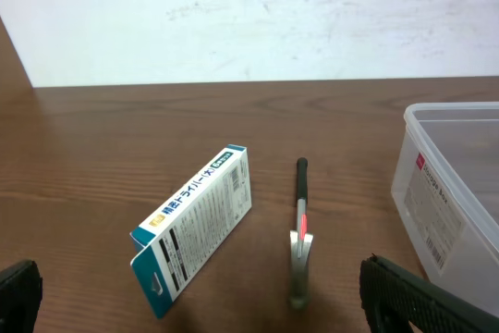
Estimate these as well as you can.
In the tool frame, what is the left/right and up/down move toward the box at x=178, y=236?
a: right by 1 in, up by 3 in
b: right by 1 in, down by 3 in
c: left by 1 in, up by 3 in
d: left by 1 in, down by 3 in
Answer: d
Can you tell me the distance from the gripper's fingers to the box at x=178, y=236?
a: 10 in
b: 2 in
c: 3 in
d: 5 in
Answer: d
